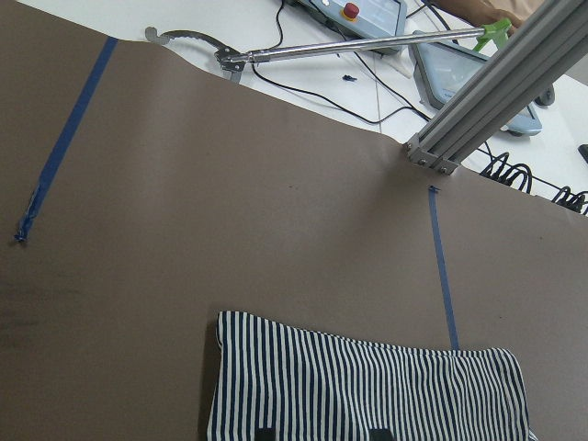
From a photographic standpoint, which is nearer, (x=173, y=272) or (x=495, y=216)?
(x=173, y=272)

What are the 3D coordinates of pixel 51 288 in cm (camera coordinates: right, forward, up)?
(-17.3, 30.5, -4.7)

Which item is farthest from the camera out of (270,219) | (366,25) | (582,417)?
(366,25)

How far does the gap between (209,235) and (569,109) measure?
3.653 feet

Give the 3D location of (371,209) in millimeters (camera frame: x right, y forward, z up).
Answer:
(86, 478, 15)

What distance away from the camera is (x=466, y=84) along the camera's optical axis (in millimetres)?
471

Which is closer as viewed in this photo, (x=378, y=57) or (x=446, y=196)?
(x=446, y=196)

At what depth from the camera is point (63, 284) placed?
31.0cm

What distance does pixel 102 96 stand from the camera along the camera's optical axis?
40.7cm

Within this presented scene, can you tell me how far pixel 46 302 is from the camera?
299 mm

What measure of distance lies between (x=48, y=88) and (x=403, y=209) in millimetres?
384

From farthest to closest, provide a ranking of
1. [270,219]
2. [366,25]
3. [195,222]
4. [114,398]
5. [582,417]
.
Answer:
[366,25] → [582,417] → [270,219] → [195,222] → [114,398]

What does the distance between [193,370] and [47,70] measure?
306 millimetres

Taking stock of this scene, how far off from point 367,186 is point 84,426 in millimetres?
358

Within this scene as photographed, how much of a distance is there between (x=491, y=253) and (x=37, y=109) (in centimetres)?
51.1

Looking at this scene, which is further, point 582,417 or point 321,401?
point 582,417

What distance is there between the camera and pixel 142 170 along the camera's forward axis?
385 mm

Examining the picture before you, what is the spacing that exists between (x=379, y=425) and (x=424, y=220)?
0.244 meters

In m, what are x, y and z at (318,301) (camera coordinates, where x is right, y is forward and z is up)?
(0.022, 0.391, -0.072)

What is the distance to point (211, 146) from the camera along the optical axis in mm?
431

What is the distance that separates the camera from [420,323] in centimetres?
42.6

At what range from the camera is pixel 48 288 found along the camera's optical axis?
0.999 feet

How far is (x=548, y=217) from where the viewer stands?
0.619 m
